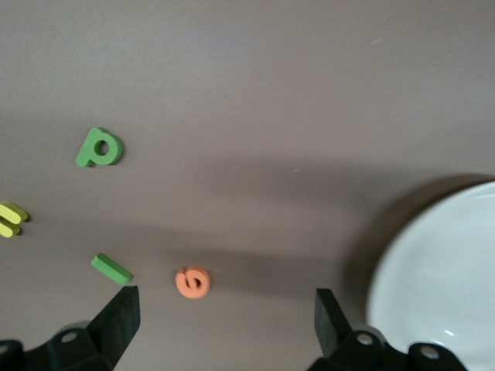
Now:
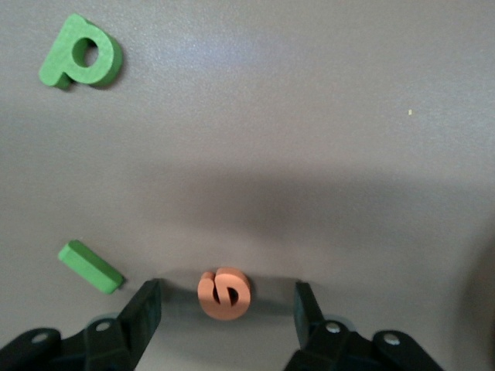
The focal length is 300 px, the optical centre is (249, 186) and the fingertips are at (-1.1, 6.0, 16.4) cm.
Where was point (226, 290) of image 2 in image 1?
[193, 280]
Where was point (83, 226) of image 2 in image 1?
[105, 244]
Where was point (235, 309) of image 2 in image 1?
[200, 291]
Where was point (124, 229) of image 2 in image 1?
[130, 245]
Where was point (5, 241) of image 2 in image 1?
[59, 255]
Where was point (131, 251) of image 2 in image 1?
[134, 258]
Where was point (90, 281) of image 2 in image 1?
[111, 278]
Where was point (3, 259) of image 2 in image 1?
[58, 266]
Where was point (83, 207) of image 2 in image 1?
[104, 233]
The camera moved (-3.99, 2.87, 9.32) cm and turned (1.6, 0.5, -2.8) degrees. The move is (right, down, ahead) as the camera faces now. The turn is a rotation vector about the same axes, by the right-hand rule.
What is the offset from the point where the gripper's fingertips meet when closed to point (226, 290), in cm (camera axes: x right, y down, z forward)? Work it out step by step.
In image 1: (193, 280)
Lens distortion: small
Corrected for the turn = (193, 280) rotated by (-1.6, -0.5, 2.8) degrees = (185, 286)
Shift in x = 185 − 226 = -41 px
Pixels from centre = 185 − 249 = -64 px
Depth = (focal length × move right − pixels from centre × move ahead) ÷ shift = (300 × (-3.99) − (-64) × 9.32) ÷ (-41) = (-1197 − (-596.48)) ÷ (-41) = -600.52 ÷ (-41) = 14.6 cm
Right of the camera = (x − centre x) × depth ÷ focal length = (226 − 249) × 14.6 ÷ 300 = -1.1 cm
Down from the camera = (y − centre y) × depth ÷ focal length = (290 − 186) × 14.6 ÷ 300 = 5.1 cm
From the fingertips = (right, down, depth) − fingertips = (-1.1, 5.1, 14.6) − (-1.1, 6.0, 16.4) = (0.0, -0.9, -1.8) cm
If I closed now, would that point be between the fingertips? maybe
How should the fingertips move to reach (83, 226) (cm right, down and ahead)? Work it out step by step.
In image 1: (105, 244)
Lens distortion: small
Corrected for the turn = (105, 244) rotated by (-1.6, -0.5, 2.8) degrees = (98, 246)
Shift in y = 246 − 226 = 20 px
Pixels from centre = 246 − 186 = 60 px
Depth = (focal length × move down − pixels from centre × move ahead) ÷ shift = (300 × 2.87 − 60 × 9.32) ÷ 20 = (861 − 559.2) ÷ 20 = 301.8 ÷ 20 = 15.1 cm
Right of the camera = (x − centre x) × depth ÷ focal length = (83 − 249) × 15.1 ÷ 300 = -8.4 cm
Down from the camera = (y − centre y) × depth ÷ focal length = (226 − 186) × 15.1 ÷ 300 = 2.0 cm
From the fingertips = (right, down, depth) − fingertips = (-8.4, 2.0, 15.1) − (-1.1, 6.0, 16.4) = (-7.3, -4.0, -1.3) cm
If I closed now, would that point be between the fingertips? no
